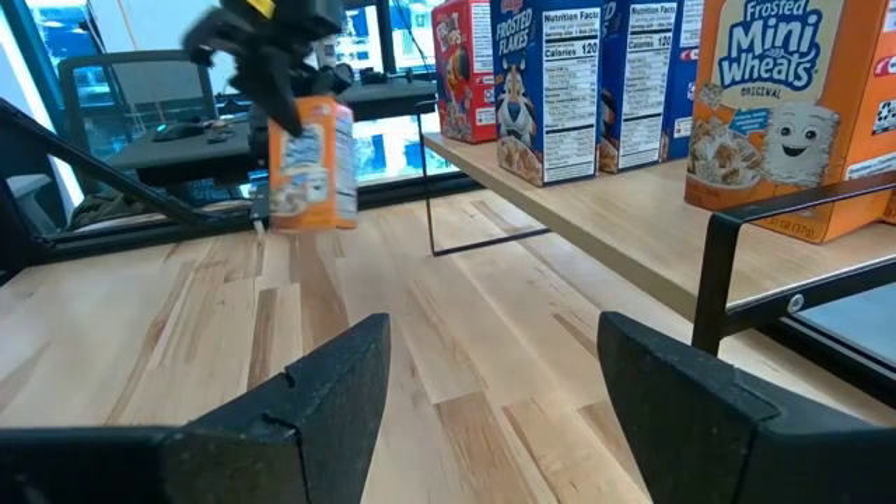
Q: Which side of the image is free of the orange box seen at (312, 158), right or left?
A: right
Q: For someone behind the camera facing the same way, is the orange box seen at (312, 158) on their right-hand side?
A: no
